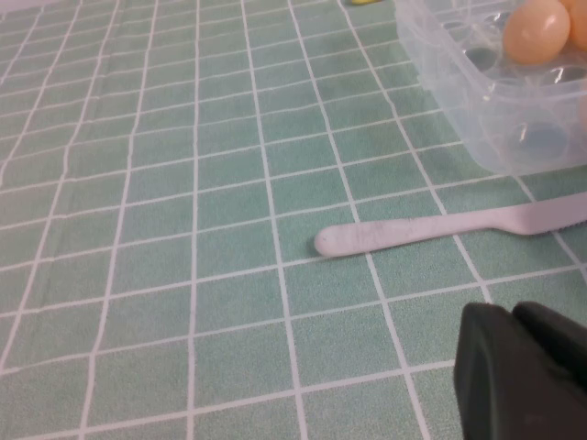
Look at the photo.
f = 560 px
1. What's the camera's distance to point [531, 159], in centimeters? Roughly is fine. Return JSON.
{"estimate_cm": 30}
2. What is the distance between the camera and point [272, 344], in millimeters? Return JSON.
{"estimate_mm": 243}
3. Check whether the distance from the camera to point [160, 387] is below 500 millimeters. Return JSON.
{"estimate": true}
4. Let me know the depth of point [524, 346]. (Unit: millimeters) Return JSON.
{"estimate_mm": 93}
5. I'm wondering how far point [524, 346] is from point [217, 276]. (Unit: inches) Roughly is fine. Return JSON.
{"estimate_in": 8}
